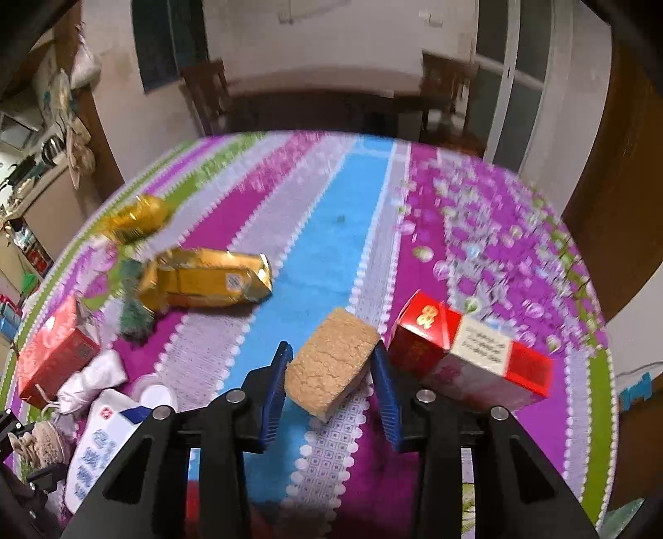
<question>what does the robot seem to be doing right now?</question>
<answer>Gripping or picking up a tan block</answer>
<question>What's the z-distance of point <193, 263> from the camera in mm? Tell me briefly.</question>
<answer>Estimated at 171 mm.</answer>
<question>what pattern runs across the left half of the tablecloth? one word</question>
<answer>Stripes</answer>
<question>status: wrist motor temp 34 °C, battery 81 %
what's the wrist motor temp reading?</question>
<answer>34 °C</answer>
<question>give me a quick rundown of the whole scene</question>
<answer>A black gripper with blue-lined fingers is at a tan block on a round table with a colourful cloth. Red boxes, shiny gold packages and other small items are spread around on the table. Behind it there's a room with a wooden table, chairs and pale walls.</answer>
